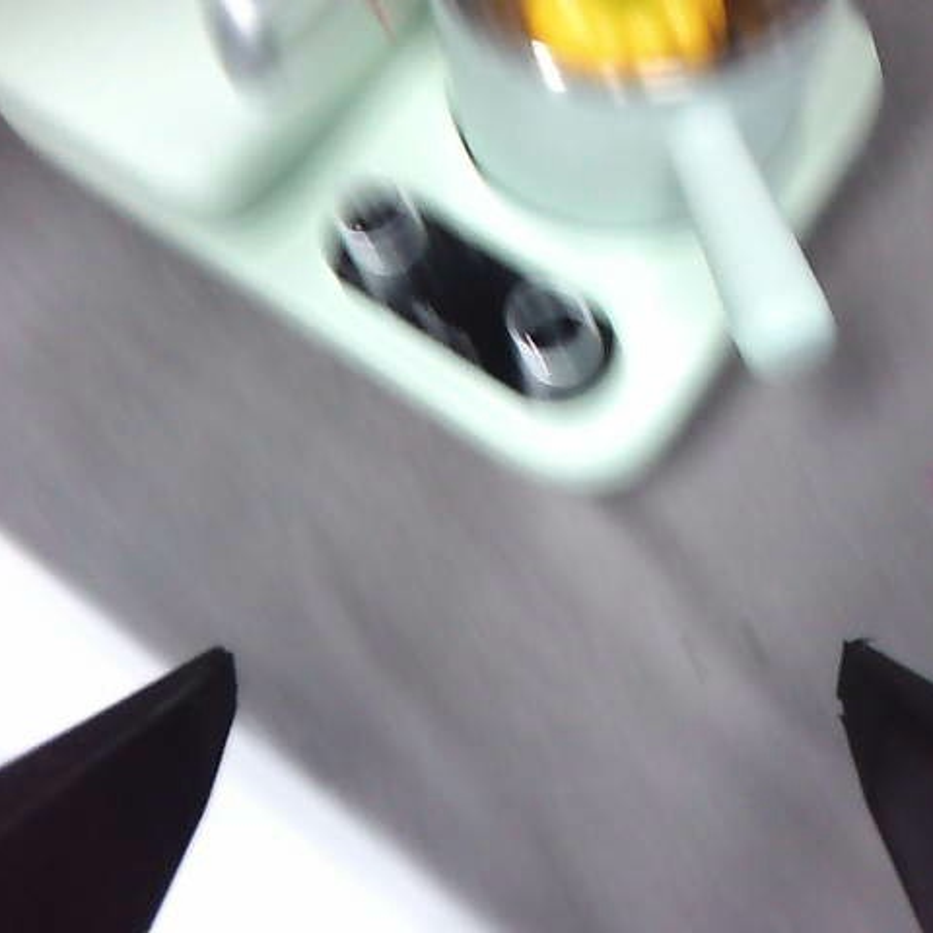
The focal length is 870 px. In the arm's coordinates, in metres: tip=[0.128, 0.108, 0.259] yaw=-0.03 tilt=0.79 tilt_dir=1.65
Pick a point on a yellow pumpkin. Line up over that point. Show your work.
Yellow pumpkin: pixel (619, 37)
Where the gripper would land: (593, 785)
Gap right in the picture ≈ 0.017 m
Gap up in the picture ≈ 0.266 m
Picture right, in the arm's axes = (cos(yaw), sin(yaw)) = (cos(-0.03), sin(-0.03)) = (1.000, -0.030)
Picture up, in the arm's axes = (-sin(yaw), cos(yaw)) = (0.030, 1.000)
Move = gap right × picture right + gap up × picture up = 0.017 × (1.000, -0.030) + 0.266 × (0.030, 1.000) = (0.025, 0.265) m
Target = tip + move = (0.128, 0.108) + (0.025, 0.265) = (0.153, 0.373) m
Distance to move = √(0.025² + 0.265²) = 0.266 m
Already lined up (within 0.02 m)? 0.266 ≥ 0.02, so no
